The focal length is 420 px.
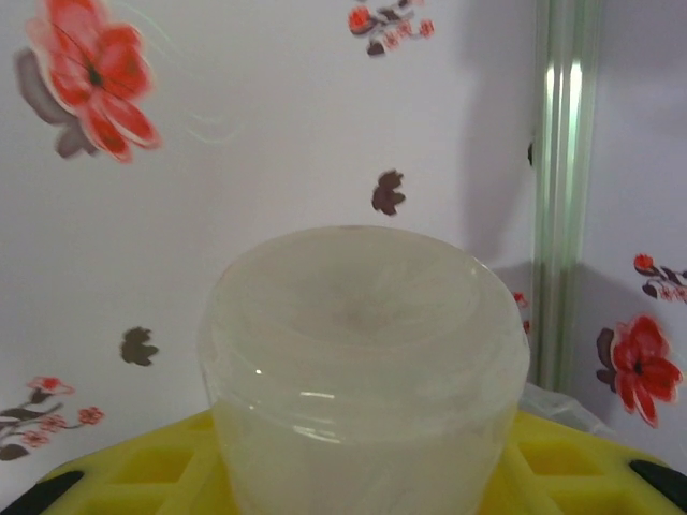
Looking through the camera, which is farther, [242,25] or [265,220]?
[265,220]

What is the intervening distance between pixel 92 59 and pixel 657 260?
1.509ft

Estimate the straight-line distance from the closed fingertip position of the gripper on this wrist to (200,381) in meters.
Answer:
0.361

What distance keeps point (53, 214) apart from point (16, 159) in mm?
45

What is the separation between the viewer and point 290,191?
363 mm

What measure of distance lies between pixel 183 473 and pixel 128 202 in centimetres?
31.8

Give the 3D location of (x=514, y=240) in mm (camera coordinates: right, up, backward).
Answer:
(178, 18, -443)

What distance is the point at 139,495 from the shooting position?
59 millimetres

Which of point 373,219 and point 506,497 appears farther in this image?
point 373,219

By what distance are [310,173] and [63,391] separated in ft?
0.989

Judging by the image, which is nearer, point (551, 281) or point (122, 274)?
point (122, 274)

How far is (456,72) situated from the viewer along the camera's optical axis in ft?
1.171

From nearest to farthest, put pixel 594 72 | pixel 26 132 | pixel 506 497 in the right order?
pixel 506 497 < pixel 26 132 < pixel 594 72

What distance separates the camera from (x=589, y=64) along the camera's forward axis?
352 mm

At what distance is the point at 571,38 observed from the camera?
35.0 cm

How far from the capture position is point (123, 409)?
40.2cm

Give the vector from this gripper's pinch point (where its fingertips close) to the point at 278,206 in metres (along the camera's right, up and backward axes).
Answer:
(-0.061, 0.082, -0.272)

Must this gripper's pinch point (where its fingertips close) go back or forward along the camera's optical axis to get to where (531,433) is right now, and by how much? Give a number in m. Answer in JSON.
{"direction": "back", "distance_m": 0.021}

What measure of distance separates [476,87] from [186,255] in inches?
11.56

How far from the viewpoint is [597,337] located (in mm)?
435

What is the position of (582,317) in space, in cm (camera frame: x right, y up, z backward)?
(25.4, -6.4, -44.8)

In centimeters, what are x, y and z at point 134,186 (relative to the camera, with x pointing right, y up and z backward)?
(-16.8, 5.7, -32.9)

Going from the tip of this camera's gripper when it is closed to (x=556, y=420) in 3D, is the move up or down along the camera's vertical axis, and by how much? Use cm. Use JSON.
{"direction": "down", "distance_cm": 7.8}

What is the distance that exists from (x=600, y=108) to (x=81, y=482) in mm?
421

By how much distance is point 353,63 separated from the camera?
13.15 inches

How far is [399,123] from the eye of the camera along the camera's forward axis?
363mm

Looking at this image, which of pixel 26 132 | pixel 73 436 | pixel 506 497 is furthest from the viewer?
pixel 73 436
